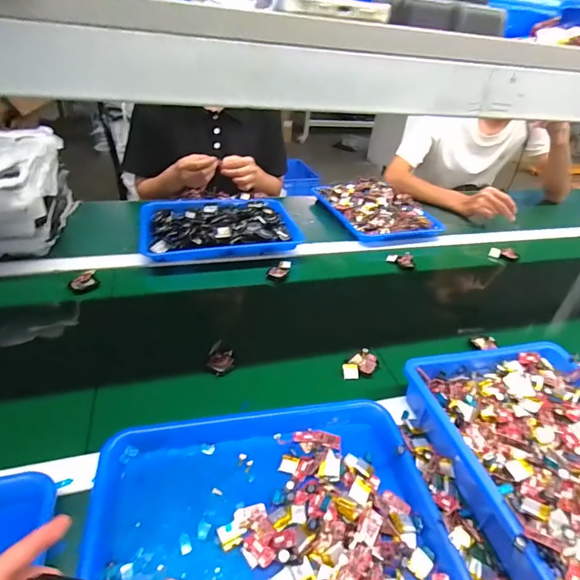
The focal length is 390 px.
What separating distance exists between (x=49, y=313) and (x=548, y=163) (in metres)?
1.33

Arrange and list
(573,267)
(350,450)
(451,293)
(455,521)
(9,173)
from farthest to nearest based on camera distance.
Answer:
(451,293) > (573,267) > (9,173) > (350,450) > (455,521)

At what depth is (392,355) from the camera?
0.60m

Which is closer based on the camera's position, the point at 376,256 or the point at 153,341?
the point at 376,256

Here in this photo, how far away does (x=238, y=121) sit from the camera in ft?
3.19

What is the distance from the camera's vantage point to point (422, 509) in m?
0.40

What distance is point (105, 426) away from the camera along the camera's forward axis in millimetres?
529

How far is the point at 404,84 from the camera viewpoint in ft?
1.03

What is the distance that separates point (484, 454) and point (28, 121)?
77.96 inches

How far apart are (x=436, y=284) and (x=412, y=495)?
3.443ft

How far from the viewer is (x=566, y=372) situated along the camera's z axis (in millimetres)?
517

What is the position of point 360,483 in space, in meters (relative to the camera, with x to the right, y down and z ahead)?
(0.071, 0.195, 0.390)

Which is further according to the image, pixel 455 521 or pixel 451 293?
pixel 451 293

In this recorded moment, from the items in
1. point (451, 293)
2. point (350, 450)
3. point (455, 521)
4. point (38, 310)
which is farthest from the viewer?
point (451, 293)

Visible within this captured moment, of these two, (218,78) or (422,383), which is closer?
(218,78)

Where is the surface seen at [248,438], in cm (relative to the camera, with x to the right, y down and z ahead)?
(-4.8, 17.3, 45.2)

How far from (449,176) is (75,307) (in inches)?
43.93

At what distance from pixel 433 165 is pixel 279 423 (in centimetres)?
104.4

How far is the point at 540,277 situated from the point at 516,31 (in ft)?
3.38

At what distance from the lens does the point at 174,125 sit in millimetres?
956

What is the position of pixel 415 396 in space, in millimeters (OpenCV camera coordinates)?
(162, 137, 496)

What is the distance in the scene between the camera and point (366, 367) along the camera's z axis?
55.8cm

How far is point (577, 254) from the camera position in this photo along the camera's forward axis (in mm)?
1117
